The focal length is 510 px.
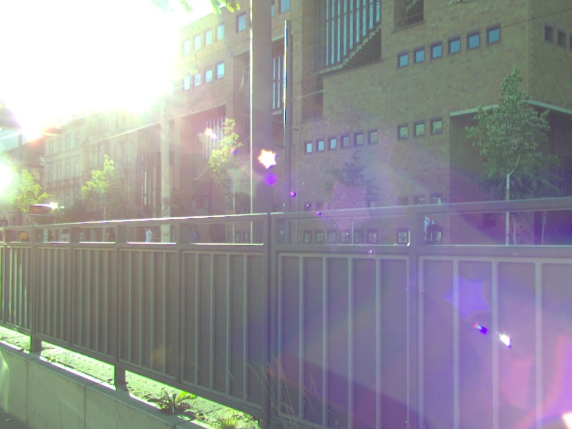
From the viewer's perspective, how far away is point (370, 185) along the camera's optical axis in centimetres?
2928

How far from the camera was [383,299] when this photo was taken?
11319 mm

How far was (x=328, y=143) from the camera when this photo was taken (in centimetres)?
3632

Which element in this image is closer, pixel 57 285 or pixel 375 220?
pixel 57 285

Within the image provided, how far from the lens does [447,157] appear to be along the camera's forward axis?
95.4 feet

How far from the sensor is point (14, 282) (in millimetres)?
4605

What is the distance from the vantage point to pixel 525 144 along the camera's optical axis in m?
13.6

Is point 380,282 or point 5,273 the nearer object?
point 5,273

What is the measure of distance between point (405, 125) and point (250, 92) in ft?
99.3

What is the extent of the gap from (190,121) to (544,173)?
118 feet

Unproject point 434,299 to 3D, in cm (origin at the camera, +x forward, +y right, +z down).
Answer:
(1129, 336, 188)

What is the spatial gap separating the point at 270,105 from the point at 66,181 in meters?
74.8

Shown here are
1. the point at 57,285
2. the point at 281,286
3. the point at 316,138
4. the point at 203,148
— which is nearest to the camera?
the point at 57,285

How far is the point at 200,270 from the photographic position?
20136 mm

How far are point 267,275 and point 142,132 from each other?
43811mm

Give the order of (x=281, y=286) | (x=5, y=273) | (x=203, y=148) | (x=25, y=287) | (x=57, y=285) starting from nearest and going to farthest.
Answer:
(x=57, y=285)
(x=25, y=287)
(x=5, y=273)
(x=281, y=286)
(x=203, y=148)

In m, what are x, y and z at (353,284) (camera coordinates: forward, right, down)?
(14.49, 1.95, 1.93)

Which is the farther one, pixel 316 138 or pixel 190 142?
pixel 190 142

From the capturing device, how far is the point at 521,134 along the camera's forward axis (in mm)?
13287

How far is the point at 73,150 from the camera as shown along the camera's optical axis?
228ft

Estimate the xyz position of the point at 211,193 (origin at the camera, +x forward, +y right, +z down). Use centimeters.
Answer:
(5297, -732, -205)

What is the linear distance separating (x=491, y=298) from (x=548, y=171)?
15.4 metres

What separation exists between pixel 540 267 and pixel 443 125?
17.3 metres
